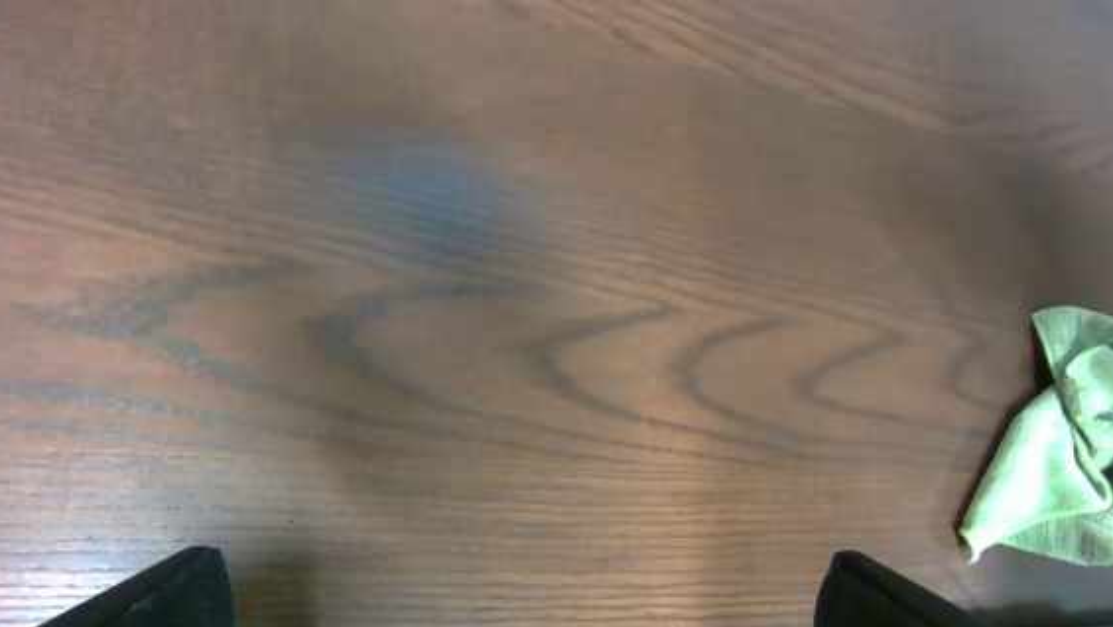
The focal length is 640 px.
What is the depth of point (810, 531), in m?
0.408
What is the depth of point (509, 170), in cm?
38.0
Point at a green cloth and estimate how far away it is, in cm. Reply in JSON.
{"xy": [1058, 499], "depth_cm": 46.4}
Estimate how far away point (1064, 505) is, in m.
0.467
